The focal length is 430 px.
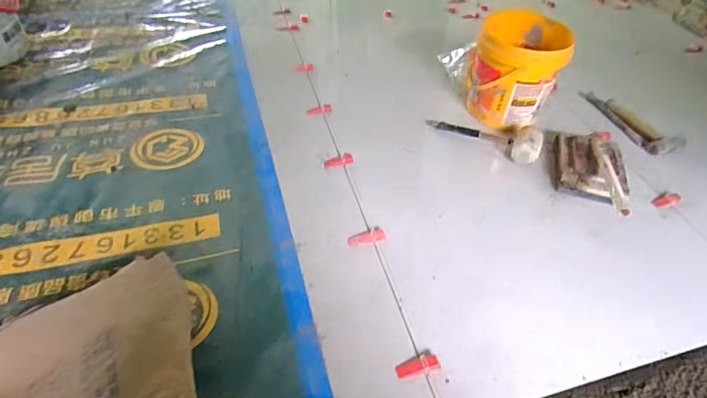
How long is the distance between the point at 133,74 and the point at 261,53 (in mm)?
390

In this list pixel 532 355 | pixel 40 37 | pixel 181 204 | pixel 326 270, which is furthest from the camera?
pixel 40 37

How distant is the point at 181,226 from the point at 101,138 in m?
0.40

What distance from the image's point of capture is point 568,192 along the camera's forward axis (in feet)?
3.30

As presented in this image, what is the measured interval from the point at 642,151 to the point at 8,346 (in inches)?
56.39

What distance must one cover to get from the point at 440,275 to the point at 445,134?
0.46 m

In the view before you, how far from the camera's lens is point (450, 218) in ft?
3.06

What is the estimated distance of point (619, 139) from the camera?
3.771 feet

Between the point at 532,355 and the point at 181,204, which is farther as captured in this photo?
the point at 181,204

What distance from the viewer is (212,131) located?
115.9 centimetres

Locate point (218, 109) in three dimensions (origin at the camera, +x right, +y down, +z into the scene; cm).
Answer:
(-37.8, -25.1, 122.6)

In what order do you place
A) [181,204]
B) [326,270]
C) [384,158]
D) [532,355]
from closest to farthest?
[532,355] < [326,270] < [181,204] < [384,158]

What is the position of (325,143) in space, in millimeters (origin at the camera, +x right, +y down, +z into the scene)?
(-73, -146, 1135)

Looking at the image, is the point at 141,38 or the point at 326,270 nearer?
the point at 326,270

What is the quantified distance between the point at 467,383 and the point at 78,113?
1.18 m

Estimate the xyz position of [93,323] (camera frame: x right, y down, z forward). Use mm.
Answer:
(-372, 178, 620)

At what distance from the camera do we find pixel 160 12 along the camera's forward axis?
168.5 centimetres

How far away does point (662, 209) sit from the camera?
999 millimetres

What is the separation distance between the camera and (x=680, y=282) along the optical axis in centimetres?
84.9

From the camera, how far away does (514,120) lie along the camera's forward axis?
117.0 centimetres

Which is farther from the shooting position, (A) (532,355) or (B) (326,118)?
(B) (326,118)

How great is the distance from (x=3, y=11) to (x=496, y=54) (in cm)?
141.2

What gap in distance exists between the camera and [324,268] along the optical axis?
2.805 feet
